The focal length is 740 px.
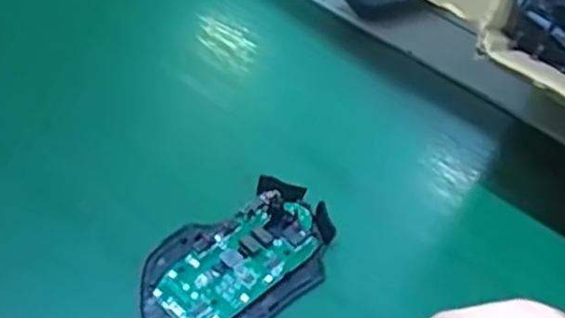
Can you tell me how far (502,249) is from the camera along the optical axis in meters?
0.468

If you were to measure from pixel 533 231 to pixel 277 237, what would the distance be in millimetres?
172

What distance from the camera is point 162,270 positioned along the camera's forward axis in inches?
16.14

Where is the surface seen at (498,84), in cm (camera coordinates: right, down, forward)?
(15.3, -5.3, 52.1)

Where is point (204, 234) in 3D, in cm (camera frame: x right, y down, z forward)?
(-4.3, 4.2, 41.7)

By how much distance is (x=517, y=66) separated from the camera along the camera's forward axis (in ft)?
1.188

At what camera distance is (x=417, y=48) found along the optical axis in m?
0.535

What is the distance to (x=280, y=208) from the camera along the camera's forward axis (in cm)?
42.2

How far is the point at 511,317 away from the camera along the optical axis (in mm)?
196

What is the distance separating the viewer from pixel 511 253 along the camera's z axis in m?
0.464

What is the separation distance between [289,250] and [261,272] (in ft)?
0.070

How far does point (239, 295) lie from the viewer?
0.397 m

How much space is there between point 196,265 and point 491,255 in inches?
7.58

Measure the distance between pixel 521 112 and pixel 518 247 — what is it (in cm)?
10.3

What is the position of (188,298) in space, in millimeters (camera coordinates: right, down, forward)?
(-50, 74, 394)

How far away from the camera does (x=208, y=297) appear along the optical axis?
395mm

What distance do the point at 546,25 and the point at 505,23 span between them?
22 millimetres

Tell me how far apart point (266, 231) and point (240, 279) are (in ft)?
0.105
